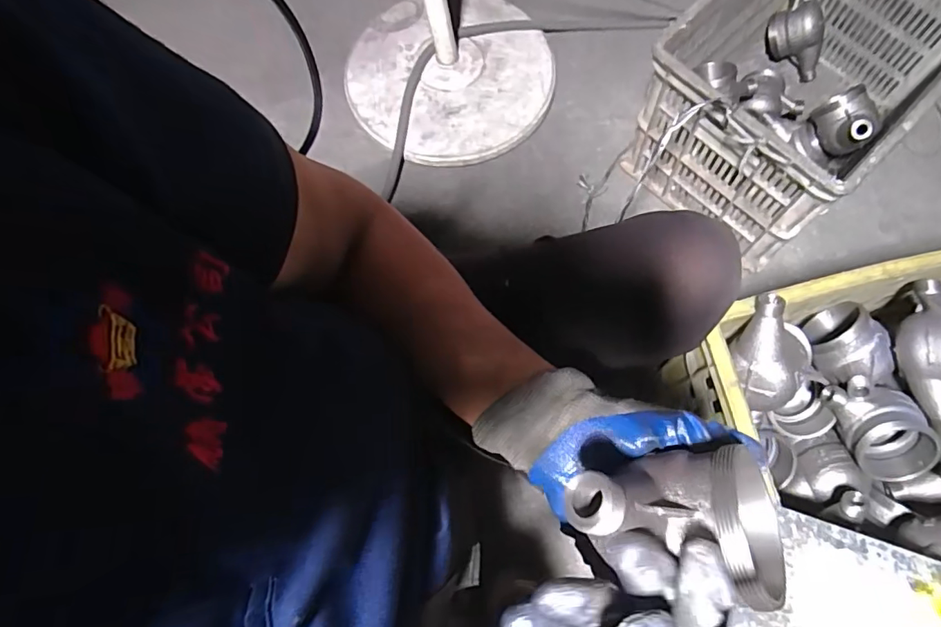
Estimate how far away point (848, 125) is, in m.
0.716
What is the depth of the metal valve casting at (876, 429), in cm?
55.9
